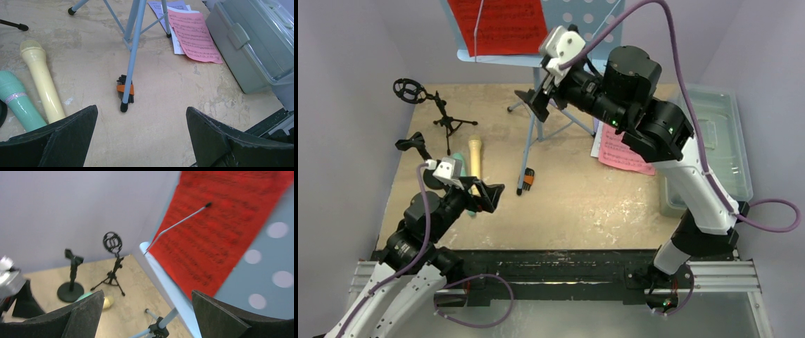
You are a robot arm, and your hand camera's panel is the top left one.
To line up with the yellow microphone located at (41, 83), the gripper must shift left.
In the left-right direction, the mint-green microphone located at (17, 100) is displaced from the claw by 0.248m left.
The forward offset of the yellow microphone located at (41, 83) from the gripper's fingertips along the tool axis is 0.134m.
